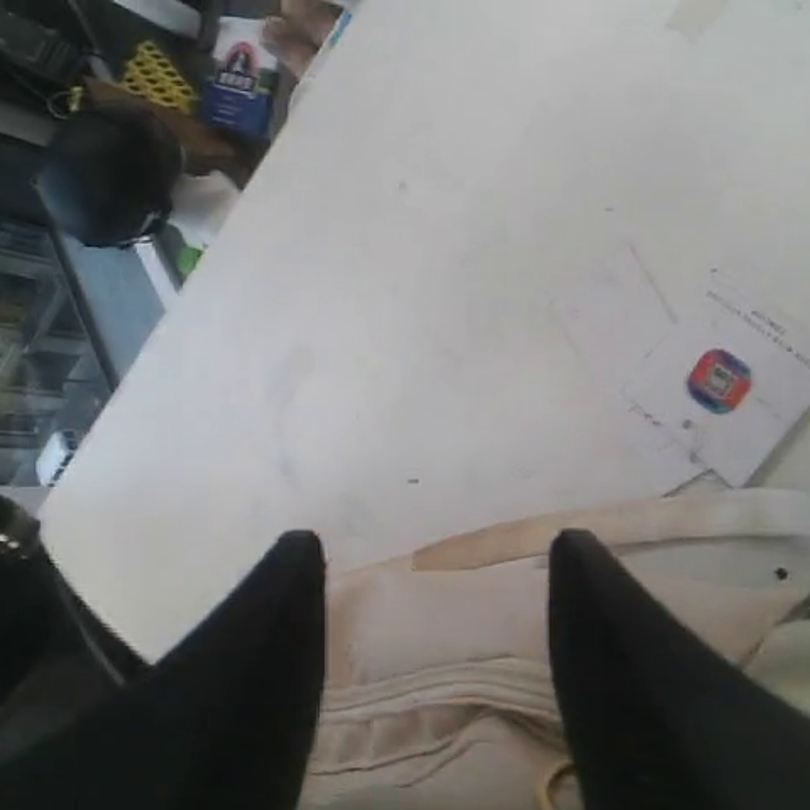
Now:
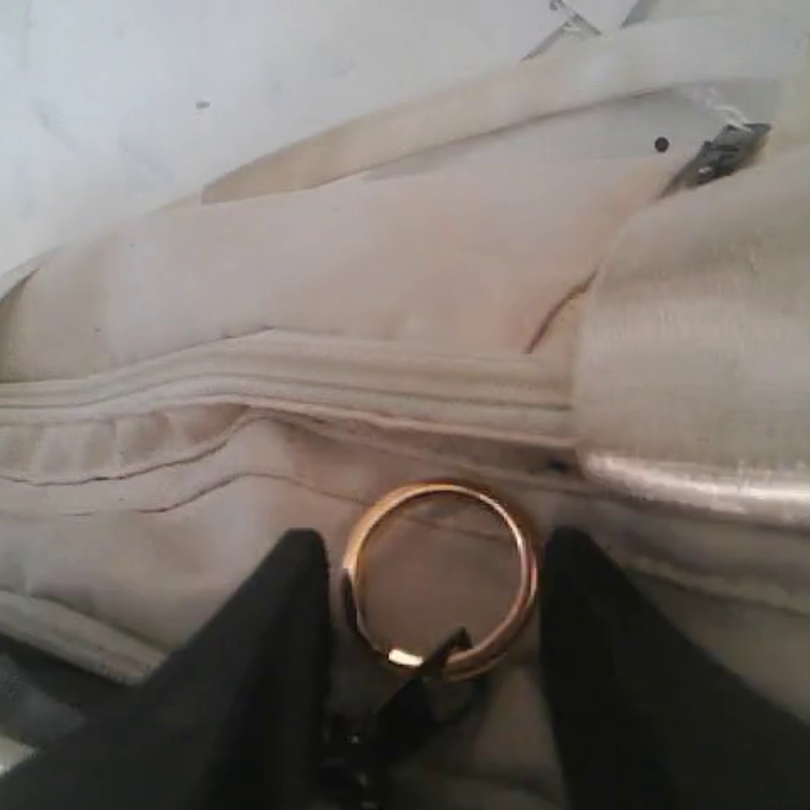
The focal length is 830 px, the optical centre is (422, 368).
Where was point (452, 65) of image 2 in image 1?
[612, 486]
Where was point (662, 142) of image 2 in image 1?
[781, 572]
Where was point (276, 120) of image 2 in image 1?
[468, 501]
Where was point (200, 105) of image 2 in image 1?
[411, 481]
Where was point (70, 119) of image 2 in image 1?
[305, 472]
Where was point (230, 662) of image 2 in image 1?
on the gripper
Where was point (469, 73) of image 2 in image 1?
[625, 494]
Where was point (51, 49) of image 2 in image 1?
[303, 422]
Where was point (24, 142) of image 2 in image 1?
[264, 483]
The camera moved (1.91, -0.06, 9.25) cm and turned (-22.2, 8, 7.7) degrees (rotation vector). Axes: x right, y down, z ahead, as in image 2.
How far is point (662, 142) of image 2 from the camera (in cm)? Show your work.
Same point in image 1: (781, 572)
Lens distortion: small
With the camera's turn undone = (781, 572) rotated by (22.2, -8, -7.7) degrees = (649, 204)
Parallax in y = 204 - 142 = 62 px
Pixels from centre = 204 - 368 = -164 px
Depth = (focal length × move down - pixels from centre × move ahead) / parallax = (830 × (-0.06) - (-164) × 9.25) / 62 = (-49.8 - (-1517)) / 62 = 1467.2 / 62 = 23.7 cm
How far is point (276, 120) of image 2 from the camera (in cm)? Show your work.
Same point in image 1: (468, 501)
Lens distortion: small
With the camera's turn undone = (468, 501) rotated by (22.2, -8, -7.7) degrees = (346, 176)
Parallax in x = 346 - 276 = 70 px
Pixels from centre = 346 - 422 = -76 px
Depth = (focal length × move right - pixels from centre × move ahead) / parallax = (830 × 1.91 - (-76) × 9.25) / 70 = (1585.3 - (-703)) / 70 = 2288.3 / 70 = 32.7 cm
